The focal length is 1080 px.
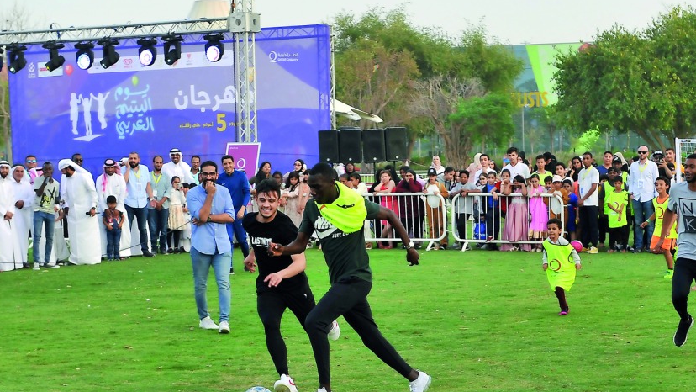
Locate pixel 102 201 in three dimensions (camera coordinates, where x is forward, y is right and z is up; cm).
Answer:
(2129, -483, -11)

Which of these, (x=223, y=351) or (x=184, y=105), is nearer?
(x=223, y=351)

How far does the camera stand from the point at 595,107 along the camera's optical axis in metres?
52.5

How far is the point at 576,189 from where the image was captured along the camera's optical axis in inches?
816

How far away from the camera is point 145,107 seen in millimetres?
30077

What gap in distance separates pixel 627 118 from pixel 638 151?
107 feet

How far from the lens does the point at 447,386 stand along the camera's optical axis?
8.91 meters

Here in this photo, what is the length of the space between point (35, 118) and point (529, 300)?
817 inches

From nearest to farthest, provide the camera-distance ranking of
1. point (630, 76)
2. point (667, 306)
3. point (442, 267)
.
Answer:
point (667, 306), point (442, 267), point (630, 76)

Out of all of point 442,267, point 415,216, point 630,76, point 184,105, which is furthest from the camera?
point 630,76

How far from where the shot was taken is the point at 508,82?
226ft

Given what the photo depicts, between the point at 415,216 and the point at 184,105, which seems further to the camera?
the point at 184,105

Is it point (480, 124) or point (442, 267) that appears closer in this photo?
point (442, 267)

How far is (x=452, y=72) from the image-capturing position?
219 feet

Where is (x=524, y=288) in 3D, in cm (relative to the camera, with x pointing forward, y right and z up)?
(1542, 255, -132)

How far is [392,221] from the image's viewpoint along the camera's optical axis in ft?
26.8

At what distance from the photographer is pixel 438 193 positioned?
21.8 meters

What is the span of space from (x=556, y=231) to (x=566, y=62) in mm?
42056

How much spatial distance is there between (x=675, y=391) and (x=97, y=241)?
14583 mm

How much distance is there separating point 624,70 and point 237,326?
41524mm

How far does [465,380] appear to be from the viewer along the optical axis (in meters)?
9.14

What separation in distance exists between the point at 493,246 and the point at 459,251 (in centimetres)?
80

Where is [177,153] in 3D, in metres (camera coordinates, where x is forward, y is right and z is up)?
(21.97, -3.45, 0.86)
